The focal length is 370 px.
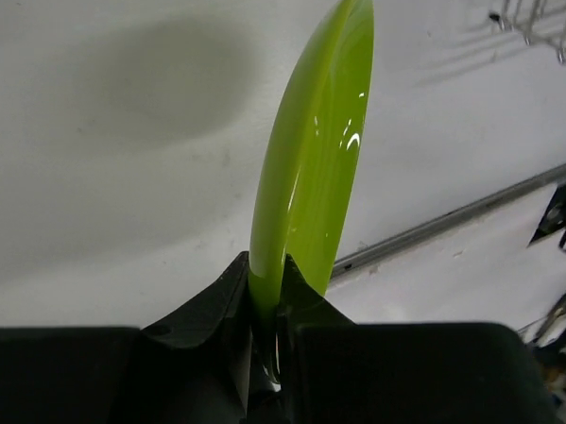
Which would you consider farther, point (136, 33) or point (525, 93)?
point (525, 93)

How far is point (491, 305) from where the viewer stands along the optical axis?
27.66 inches

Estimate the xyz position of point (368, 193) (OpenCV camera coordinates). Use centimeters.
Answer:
(8.2, -1.8, 35.9)

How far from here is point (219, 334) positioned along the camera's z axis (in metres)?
0.068

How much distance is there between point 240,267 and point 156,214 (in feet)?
0.550

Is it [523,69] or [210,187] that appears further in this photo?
[523,69]

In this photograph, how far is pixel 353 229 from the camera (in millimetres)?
381

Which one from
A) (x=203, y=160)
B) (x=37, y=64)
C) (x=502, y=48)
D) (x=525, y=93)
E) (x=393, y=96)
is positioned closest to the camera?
(x=37, y=64)

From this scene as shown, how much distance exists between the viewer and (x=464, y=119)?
361 millimetres

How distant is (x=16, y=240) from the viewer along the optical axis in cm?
23.3

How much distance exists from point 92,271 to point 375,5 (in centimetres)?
27.6

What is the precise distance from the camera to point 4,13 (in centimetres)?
17.1

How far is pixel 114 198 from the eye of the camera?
246mm

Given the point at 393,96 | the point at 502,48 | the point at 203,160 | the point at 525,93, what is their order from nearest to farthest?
the point at 203,160
the point at 393,96
the point at 502,48
the point at 525,93

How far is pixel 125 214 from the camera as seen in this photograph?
0.843 feet

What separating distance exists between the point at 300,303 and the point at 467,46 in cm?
31.0

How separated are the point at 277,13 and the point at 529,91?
11.76 inches

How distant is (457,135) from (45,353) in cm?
39.9

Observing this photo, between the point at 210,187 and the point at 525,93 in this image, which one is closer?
the point at 210,187

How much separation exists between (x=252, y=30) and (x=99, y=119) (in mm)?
106

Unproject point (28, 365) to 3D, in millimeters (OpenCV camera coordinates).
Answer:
(-22, 13, 31)

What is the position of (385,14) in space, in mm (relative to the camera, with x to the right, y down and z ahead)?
(71, -137, 258)

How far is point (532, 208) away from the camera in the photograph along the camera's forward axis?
534 millimetres
